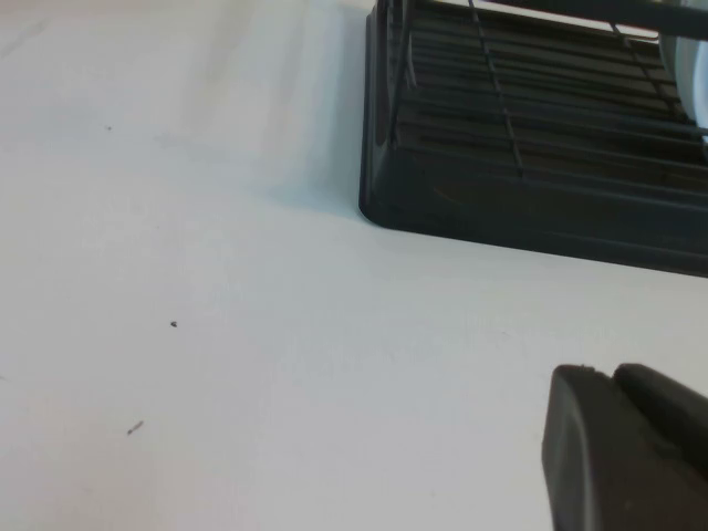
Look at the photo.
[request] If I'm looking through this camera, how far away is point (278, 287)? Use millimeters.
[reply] I'd say 351 mm.
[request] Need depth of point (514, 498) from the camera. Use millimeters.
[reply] I'd estimate 274 mm.
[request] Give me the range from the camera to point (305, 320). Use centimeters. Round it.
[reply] Around 33 cm.
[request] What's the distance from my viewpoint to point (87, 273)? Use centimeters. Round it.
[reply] 35 cm, roughly.
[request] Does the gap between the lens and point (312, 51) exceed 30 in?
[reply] no
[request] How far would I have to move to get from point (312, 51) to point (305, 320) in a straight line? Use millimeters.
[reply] My estimate is 330 mm.
